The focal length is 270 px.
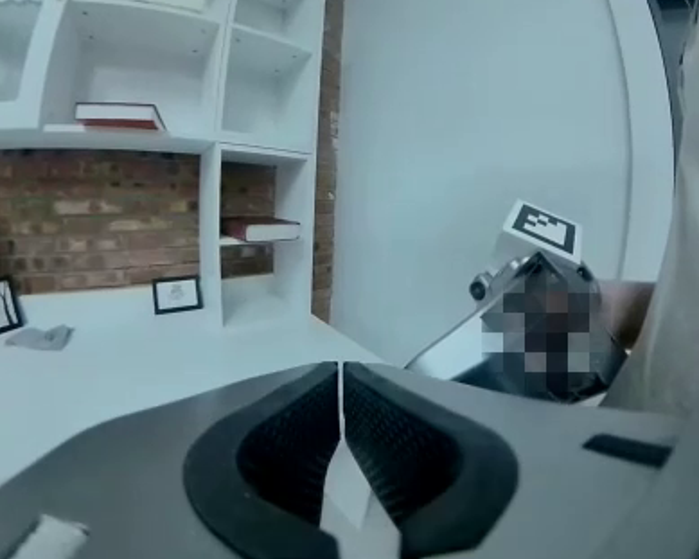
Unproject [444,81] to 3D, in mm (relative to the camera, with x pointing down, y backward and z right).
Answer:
(-628, -715, 322)

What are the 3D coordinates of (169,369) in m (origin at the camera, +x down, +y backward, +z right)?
(0.209, -0.524, -0.384)

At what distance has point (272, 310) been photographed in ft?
2.86

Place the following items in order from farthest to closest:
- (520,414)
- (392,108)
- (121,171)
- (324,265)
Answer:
(324,265) → (392,108) → (121,171) → (520,414)

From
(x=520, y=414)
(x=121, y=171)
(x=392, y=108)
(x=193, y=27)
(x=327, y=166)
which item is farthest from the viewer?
(x=327, y=166)

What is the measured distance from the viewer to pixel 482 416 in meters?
0.07

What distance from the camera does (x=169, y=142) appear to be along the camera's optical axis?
0.56m

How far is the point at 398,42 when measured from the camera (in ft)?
2.58

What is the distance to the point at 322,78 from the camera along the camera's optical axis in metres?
0.99

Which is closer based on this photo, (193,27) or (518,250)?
(518,250)

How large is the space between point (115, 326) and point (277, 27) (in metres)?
1.17

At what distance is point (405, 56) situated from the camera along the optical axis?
2.572 ft

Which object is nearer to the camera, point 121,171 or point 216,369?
point 216,369

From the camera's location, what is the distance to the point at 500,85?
0.60 meters

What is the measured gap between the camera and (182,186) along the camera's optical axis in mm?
787

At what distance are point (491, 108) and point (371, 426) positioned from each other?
86.8 centimetres

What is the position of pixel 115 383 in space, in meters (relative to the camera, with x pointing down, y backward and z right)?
(0.231, -0.439, -0.461)

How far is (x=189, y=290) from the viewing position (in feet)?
2.67

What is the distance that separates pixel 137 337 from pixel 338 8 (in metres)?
1.57

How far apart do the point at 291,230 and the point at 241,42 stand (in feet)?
1.88

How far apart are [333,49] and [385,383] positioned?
54.87 inches

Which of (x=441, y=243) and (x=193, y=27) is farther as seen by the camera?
(x=441, y=243)

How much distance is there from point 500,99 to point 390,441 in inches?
34.38
